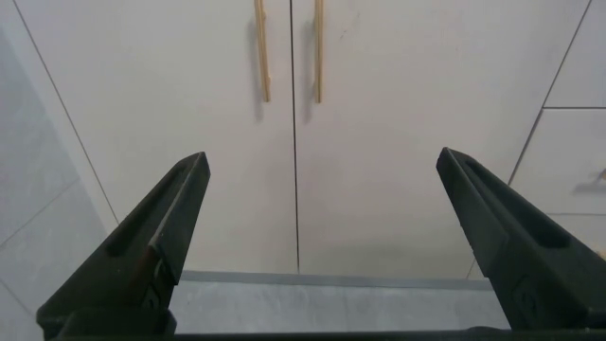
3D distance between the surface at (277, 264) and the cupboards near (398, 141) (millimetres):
407
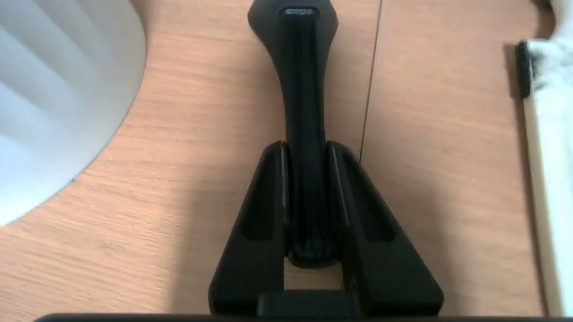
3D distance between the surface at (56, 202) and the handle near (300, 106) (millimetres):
114
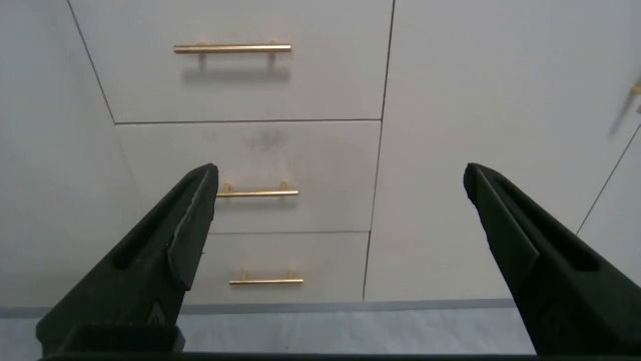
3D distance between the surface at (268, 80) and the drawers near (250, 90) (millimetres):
31
